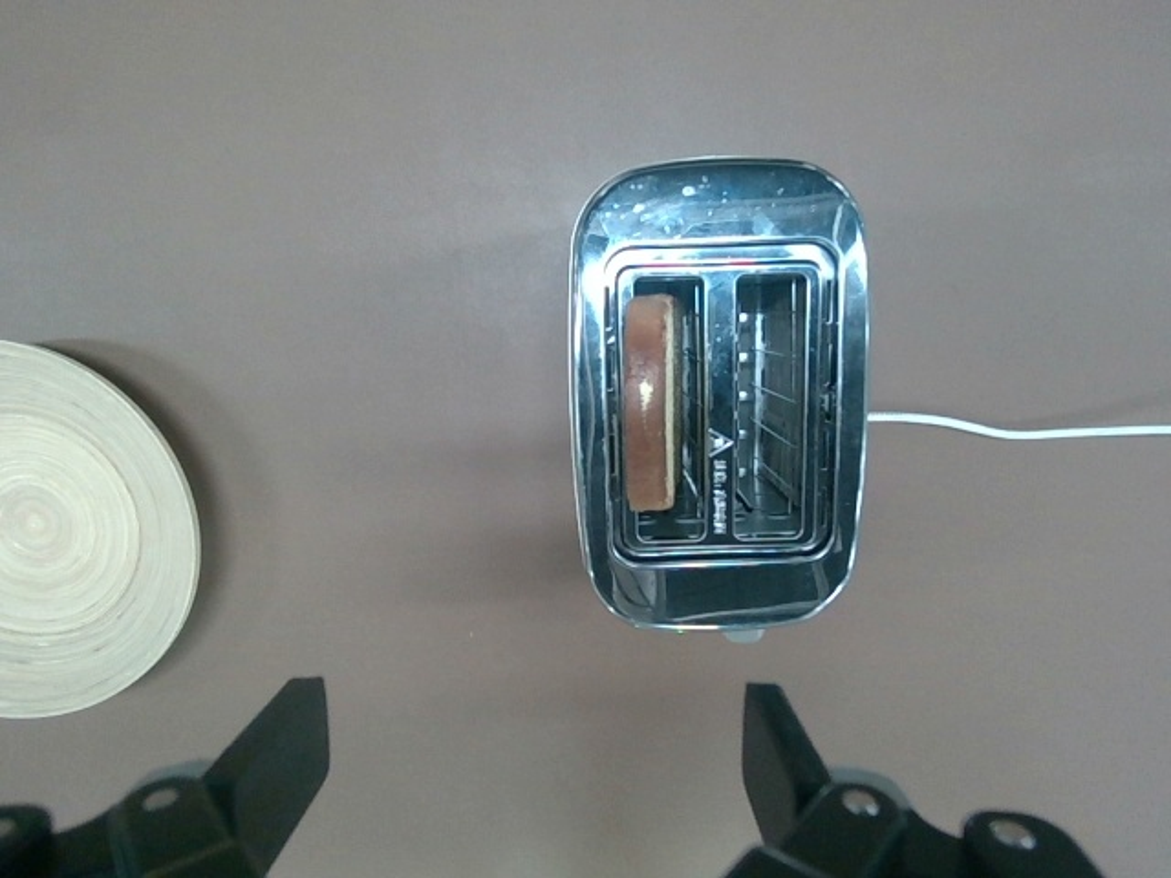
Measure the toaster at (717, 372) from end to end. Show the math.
Real size ~ 24.4 cm
Edge pixels: (713, 628), (722, 159)
Size in the image = sqrt((722 - 713)**2 + (628 - 159)**2) = 469 px
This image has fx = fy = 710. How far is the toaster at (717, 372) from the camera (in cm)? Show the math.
Distance = focal length * real size / size in the image = 710 * 24.4 / 469 = 36.9 cm
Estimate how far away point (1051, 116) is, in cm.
50.9
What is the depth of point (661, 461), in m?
0.33
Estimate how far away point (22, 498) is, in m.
0.57
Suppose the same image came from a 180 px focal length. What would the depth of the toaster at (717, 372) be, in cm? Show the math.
Distance = focal length * real size / size in the image = 180 * 24.4 / 469 = 9.4 cm
